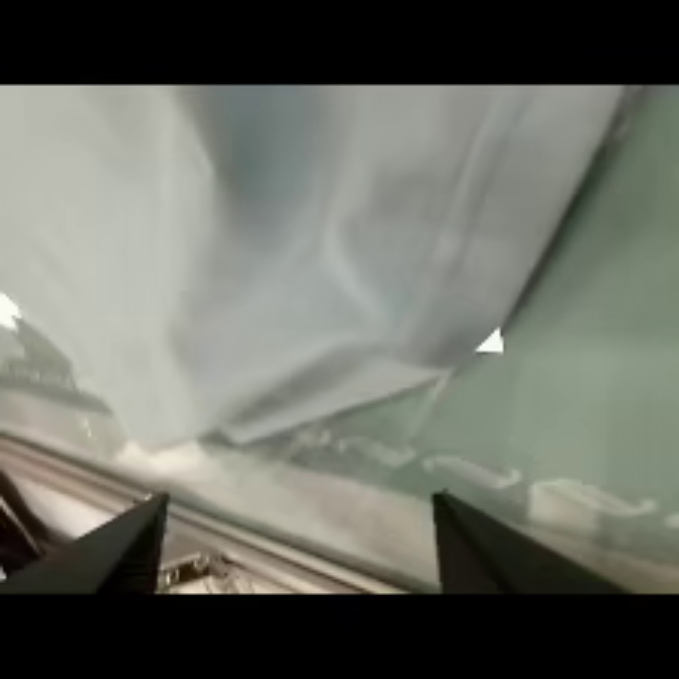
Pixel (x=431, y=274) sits 18 cm from the camera.
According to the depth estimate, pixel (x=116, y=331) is 32 cm from the camera.
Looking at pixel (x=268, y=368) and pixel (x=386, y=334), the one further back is pixel (x=268, y=368).
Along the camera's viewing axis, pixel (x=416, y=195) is 17 cm out.
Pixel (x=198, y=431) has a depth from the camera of 34 cm.
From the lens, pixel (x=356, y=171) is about 17 cm away.
